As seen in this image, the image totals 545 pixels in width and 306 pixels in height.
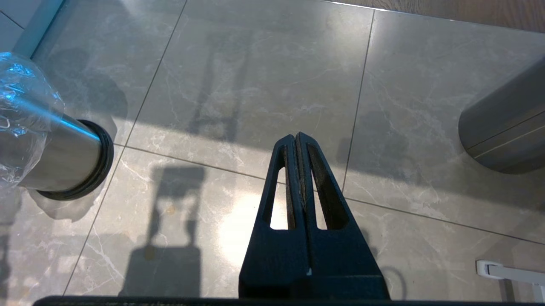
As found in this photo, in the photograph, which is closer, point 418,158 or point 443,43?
point 418,158

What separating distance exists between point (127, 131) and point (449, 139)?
857 mm

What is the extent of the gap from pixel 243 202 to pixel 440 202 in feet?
1.556

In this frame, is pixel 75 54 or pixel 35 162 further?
pixel 75 54

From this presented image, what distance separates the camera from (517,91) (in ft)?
1.766

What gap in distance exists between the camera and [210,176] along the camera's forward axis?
2.296 ft

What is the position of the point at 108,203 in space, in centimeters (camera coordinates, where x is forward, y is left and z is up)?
(69.4, 42.5, -11.8)

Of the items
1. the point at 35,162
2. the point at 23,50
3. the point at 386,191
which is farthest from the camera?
the point at 23,50

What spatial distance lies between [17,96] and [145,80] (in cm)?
32.3

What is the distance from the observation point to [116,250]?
0.661 metres

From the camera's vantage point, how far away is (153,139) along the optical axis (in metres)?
0.736

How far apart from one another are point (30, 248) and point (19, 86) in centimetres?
41.3

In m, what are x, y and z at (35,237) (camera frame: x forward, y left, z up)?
(0.680, 0.600, -0.201)

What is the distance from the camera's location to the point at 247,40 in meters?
0.809

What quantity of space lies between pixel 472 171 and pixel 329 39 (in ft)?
1.709

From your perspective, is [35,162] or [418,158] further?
[418,158]

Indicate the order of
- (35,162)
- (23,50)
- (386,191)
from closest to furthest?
(35,162)
(386,191)
(23,50)

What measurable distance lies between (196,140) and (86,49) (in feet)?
1.570

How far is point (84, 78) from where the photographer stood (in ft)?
2.623

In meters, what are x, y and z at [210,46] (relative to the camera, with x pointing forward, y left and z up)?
(0.809, 0.189, 0.334)

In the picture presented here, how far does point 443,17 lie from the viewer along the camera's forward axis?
0.797 metres

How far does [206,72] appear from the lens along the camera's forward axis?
30.93 inches

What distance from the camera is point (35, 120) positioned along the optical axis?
20.38 inches
